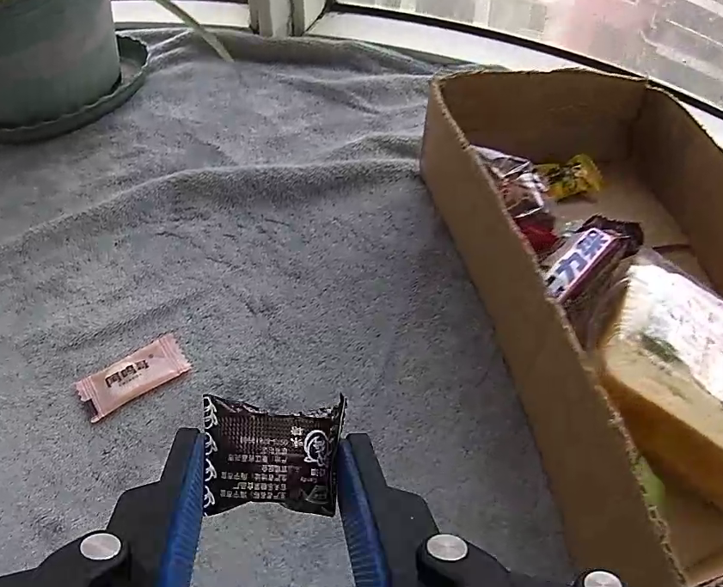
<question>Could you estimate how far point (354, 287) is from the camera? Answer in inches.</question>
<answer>approx. 9.6 inches</answer>
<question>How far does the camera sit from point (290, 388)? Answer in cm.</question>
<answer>approx. 20.8 centimeters</answer>
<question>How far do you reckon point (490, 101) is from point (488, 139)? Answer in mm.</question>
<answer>approx. 24 millimeters</answer>
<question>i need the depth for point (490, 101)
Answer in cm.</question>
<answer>approx. 27.0 centimeters</answer>
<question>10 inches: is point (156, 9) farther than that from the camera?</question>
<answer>yes</answer>
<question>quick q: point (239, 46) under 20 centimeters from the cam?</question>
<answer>no</answer>
